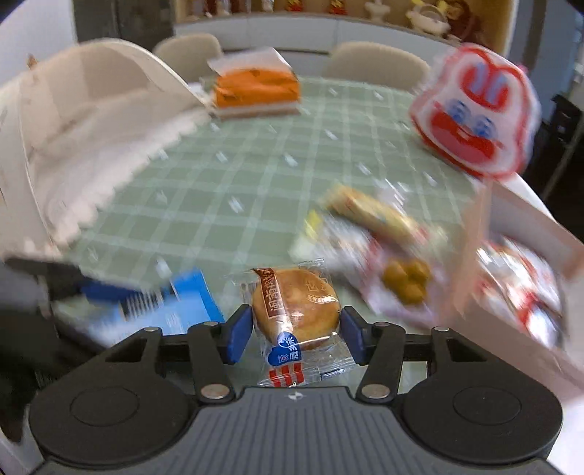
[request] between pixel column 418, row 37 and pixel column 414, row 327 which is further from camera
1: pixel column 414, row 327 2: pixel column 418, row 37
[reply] 2
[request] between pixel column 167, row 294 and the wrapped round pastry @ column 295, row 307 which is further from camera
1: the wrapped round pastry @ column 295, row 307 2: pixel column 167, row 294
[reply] 2
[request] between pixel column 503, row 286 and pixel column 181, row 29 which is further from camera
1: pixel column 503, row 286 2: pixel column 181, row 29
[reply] 2
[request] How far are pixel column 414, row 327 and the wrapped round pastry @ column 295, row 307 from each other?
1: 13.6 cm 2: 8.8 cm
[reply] 1
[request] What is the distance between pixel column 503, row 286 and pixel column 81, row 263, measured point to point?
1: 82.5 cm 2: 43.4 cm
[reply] 2
